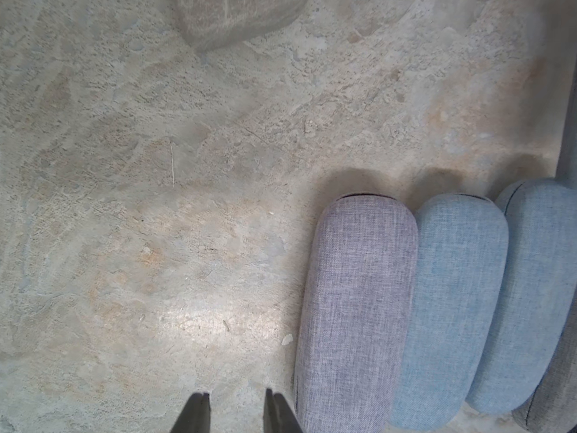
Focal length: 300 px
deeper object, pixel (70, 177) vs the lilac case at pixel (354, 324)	the lilac case at pixel (354, 324)
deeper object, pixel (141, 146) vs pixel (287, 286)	pixel (287, 286)
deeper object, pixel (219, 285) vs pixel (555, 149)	pixel (555, 149)
